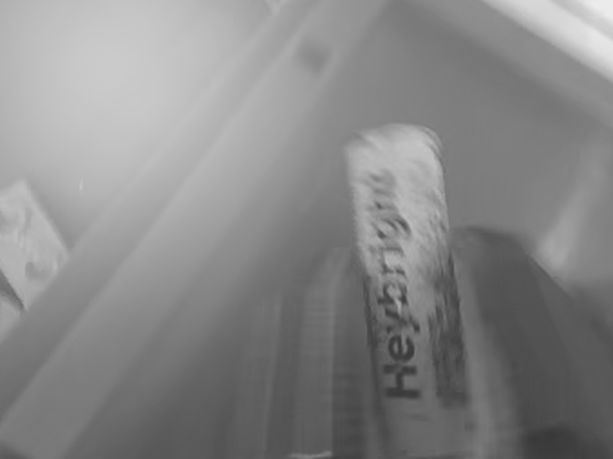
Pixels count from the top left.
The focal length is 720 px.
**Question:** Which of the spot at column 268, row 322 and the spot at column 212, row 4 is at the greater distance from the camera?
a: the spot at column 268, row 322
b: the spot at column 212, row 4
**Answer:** b: the spot at column 212, row 4

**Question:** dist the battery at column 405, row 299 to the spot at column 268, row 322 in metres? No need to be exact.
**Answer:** 0.02 metres.

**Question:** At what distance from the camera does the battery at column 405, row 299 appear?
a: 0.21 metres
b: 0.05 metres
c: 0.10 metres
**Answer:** c: 0.10 metres

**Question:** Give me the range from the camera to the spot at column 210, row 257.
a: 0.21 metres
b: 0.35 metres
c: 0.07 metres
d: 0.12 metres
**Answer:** d: 0.12 metres

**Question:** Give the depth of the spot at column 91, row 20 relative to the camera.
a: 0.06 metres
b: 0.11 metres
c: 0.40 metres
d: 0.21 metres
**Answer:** d: 0.21 metres

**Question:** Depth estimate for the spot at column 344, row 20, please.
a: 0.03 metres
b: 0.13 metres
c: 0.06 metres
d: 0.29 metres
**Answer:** b: 0.13 metres

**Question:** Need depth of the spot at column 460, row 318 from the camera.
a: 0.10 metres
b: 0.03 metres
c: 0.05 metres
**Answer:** a: 0.10 metres

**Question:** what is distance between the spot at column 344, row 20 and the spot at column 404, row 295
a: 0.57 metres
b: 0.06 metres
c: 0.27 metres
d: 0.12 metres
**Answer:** b: 0.06 metres

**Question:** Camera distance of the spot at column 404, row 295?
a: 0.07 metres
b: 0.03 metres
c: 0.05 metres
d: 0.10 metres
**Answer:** d: 0.10 metres

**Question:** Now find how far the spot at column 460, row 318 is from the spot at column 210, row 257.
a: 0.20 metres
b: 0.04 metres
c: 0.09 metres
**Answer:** b: 0.04 metres

